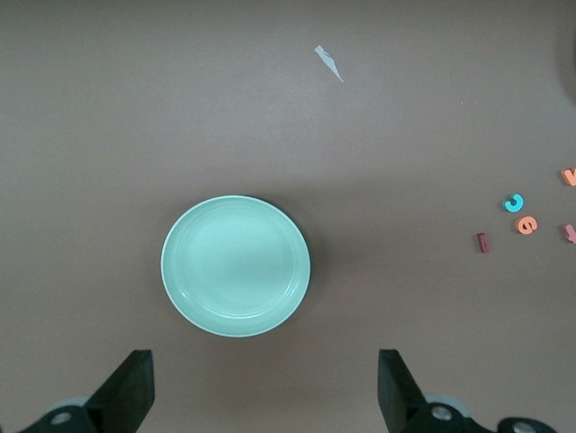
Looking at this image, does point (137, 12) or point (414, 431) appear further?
point (137, 12)

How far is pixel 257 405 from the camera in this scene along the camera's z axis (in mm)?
574

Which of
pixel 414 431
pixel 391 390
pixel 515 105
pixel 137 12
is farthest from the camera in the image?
pixel 515 105

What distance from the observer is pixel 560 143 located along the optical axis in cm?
50.7

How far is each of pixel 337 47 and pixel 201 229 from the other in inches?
11.58

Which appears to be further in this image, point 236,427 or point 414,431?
point 236,427

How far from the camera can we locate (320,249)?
1.737 ft

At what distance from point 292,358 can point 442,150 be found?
363 millimetres

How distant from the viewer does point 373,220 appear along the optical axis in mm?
523

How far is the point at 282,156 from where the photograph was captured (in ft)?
1.655

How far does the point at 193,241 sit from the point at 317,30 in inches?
12.46

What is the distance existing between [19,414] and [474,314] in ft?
2.267

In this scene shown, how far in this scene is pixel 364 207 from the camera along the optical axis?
0.519 metres

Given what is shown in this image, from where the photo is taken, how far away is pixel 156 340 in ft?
1.807

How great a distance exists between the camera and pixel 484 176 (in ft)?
1.686

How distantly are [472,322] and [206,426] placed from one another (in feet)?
1.405

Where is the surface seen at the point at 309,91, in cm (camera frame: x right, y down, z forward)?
(2.7, -16.1, 48.8)

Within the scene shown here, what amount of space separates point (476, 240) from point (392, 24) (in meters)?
0.311

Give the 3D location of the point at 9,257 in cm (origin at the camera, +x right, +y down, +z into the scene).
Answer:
(-38.4, 5.6, 52.3)

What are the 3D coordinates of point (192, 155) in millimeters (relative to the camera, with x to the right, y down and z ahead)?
(-126, -80, 502)

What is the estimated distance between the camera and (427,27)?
475mm

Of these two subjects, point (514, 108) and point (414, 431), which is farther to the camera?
point (514, 108)

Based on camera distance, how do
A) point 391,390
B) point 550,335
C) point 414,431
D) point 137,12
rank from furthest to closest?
point 550,335 > point 137,12 > point 391,390 > point 414,431
